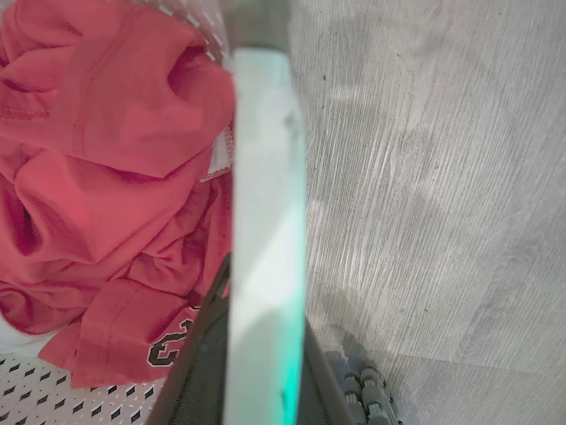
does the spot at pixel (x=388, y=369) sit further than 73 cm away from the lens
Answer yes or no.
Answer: no
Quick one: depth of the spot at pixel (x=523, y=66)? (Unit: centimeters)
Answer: approx. 28.7 cm
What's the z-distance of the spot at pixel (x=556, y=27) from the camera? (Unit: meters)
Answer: approx. 0.276 m
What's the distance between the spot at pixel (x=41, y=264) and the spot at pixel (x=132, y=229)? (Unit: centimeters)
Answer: approx. 7.1 cm
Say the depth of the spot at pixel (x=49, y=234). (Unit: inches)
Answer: approx. 6.1 in
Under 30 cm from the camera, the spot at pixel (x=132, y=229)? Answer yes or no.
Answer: yes
